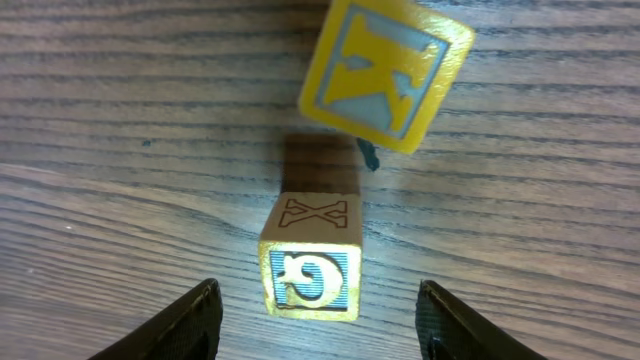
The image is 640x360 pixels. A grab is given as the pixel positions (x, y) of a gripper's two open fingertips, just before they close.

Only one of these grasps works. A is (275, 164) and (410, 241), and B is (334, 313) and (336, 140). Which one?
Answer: B

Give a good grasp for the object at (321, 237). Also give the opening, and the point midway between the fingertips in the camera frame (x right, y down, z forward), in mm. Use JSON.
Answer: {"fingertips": [[245, 234], [391, 241]], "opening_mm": 53, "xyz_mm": [0, 21, 117]}

